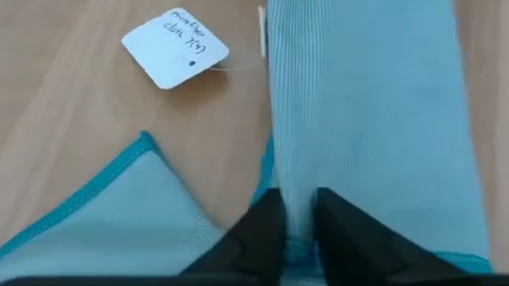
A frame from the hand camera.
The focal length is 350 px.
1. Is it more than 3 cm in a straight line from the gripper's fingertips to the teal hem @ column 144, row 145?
Yes.
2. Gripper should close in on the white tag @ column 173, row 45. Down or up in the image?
Up.
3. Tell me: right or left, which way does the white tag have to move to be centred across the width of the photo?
Right.
